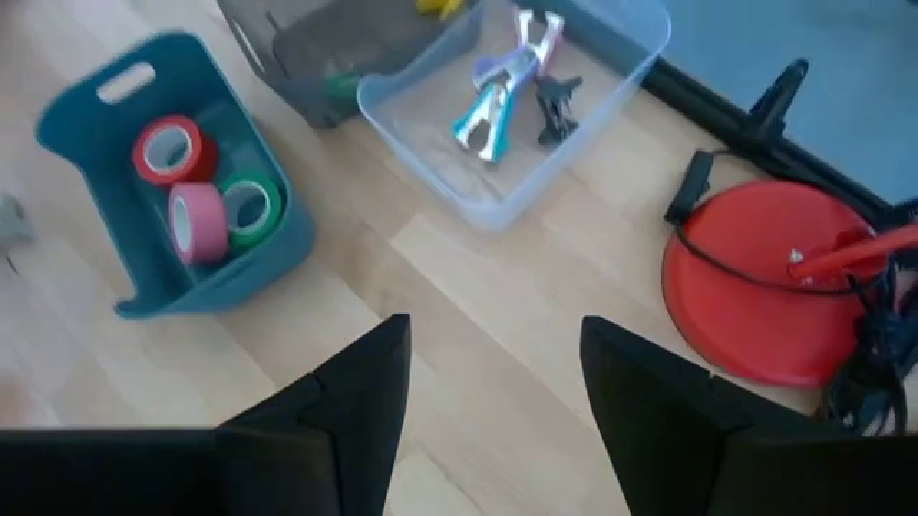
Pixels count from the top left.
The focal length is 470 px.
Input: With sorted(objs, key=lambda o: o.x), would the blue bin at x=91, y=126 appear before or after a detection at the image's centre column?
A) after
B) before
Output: B
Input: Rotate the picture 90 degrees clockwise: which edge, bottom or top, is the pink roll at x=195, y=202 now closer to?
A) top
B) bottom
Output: A
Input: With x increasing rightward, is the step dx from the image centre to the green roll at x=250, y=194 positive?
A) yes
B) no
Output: B
